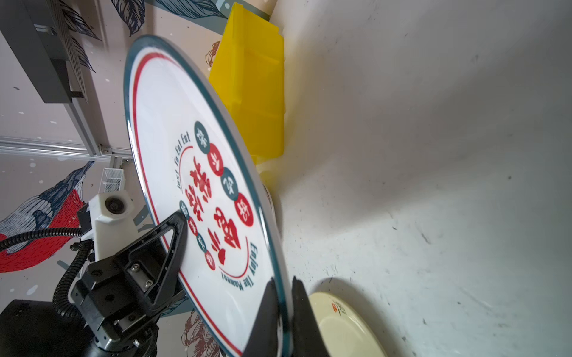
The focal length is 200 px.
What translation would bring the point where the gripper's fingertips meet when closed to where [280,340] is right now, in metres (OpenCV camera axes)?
(-0.001, 0.009, -0.018)

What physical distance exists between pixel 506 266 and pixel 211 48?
614 millimetres

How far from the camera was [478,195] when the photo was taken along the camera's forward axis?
5.10 inches

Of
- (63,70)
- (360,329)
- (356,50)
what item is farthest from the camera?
(63,70)

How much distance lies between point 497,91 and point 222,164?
0.172 metres

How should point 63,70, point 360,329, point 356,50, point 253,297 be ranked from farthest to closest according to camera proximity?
point 63,70 > point 356,50 > point 360,329 > point 253,297

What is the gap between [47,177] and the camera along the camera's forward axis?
0.660m

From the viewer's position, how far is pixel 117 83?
54.9cm

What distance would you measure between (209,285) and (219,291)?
0.048 ft

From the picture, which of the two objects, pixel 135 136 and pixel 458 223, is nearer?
pixel 458 223

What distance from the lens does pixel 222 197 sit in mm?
119

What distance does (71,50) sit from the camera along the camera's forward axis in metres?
0.391

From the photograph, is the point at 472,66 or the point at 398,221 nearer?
the point at 472,66

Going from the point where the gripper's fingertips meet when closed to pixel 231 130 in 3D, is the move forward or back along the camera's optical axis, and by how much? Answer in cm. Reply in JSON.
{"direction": "back", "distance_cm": 1.9}

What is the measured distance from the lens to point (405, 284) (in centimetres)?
16.5

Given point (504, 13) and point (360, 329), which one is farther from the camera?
point (360, 329)

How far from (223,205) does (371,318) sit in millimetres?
175

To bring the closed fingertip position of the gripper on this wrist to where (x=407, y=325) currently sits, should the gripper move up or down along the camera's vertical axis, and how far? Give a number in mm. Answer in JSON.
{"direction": "down", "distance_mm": 63}

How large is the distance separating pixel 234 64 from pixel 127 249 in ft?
0.861

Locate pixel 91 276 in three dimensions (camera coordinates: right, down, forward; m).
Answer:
(-0.170, 0.083, 0.176)

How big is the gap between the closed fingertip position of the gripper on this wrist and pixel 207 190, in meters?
0.075

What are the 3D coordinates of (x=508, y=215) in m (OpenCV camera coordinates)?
(0.131, 0.022, 0.117)

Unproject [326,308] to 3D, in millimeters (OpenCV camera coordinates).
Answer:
(47, 142, 228)

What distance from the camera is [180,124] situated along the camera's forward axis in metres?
0.127

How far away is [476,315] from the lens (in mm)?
127

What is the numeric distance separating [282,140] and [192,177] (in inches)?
8.99

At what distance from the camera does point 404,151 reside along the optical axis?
172 millimetres
